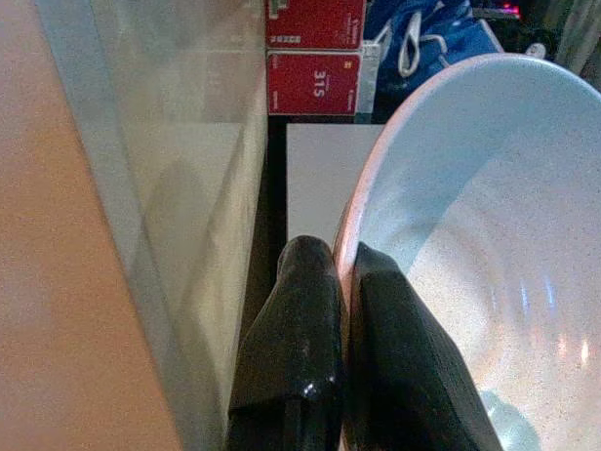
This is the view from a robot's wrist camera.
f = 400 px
> What depth does the camera see the surface at [550, 172] at, in cm?
The surface at [550, 172] sits about 14.7 centimeters away.
> How far is it from the surface at [521, 101] over to the surface at [467, 172], in cm?
Just about 3.0 centimeters.
> How far does the camera sit from the surface at [464, 36], in cm?
Depth: 71.6 centimeters.
> So how far away from us is the surface at [539, 115] in this picture, in cm?
The depth is 13.1 centimeters.
> So how far away from us is the surface at [91, 10] in this picture, in cm?
Its depth is about 7.3 centimeters.
> What's the length of the vector from the surface at [539, 115] to the surface at [464, 36], in cm?
I'd say 69.7 centimeters.
> I'd like the distance from the camera to the surface at [537, 140]. (Unit: cm)
The camera is 13.9 centimeters from the surface at [537, 140].
